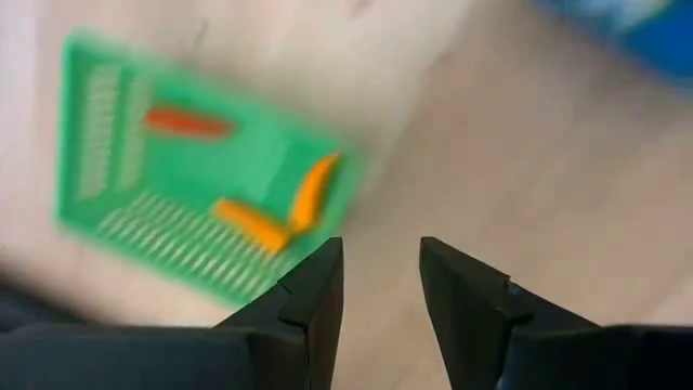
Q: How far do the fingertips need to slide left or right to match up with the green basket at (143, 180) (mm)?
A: 150 millimetres to the left, more or less.
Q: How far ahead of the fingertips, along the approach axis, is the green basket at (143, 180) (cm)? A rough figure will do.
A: It's 13 centimetres.
